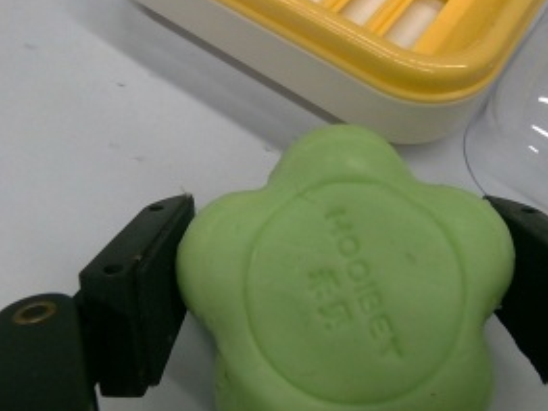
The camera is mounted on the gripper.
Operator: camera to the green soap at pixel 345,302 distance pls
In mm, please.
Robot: Approximately 62 mm.
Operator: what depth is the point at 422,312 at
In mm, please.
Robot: Approximately 61 mm.
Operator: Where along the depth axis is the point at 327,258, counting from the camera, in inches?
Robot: Approximately 2.5 in.
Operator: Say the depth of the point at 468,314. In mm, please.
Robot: Approximately 62 mm.
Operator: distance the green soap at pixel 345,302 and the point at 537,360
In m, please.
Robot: Approximately 0.042 m.
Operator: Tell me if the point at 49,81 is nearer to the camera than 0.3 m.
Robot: Yes.
